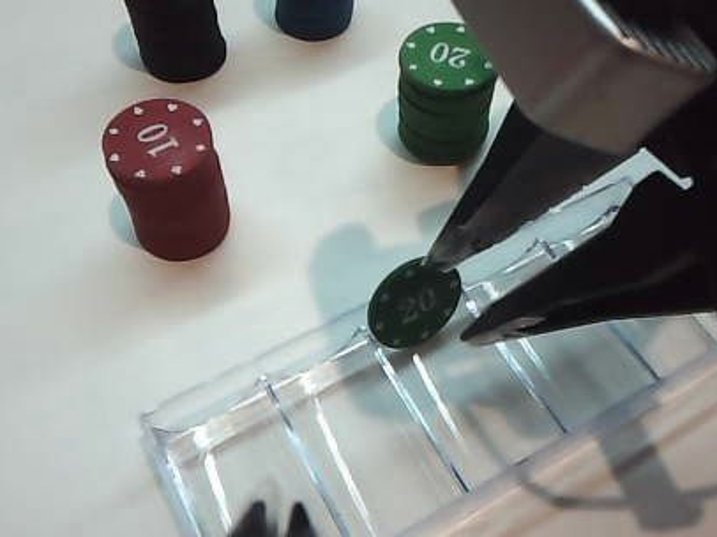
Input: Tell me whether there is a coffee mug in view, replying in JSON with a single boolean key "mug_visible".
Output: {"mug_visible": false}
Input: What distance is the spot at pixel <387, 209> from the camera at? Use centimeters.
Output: 33.5
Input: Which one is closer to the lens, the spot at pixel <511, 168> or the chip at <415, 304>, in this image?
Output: spot at pixel <511, 168>
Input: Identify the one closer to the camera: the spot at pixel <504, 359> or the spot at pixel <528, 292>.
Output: spot at pixel <528, 292>
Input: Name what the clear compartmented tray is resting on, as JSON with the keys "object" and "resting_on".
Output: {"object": "clear compartmented tray", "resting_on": "white surface"}
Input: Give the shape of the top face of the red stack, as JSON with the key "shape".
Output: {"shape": "circle"}
